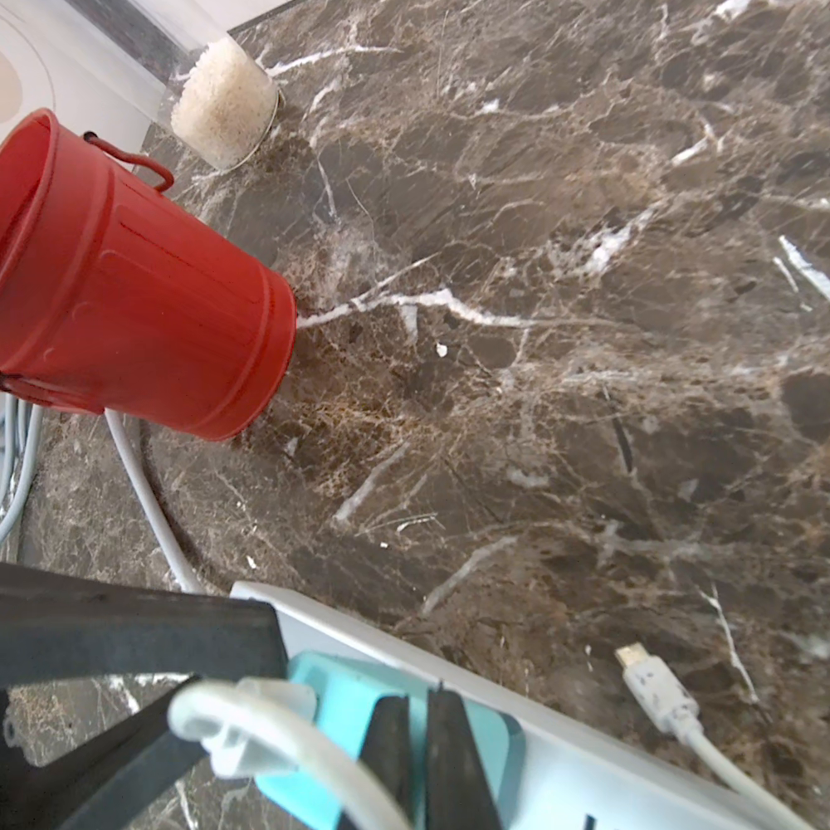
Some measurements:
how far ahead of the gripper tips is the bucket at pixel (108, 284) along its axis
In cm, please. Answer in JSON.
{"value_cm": 13.8}
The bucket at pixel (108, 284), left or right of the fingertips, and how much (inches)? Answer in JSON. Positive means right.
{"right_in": -4.6}
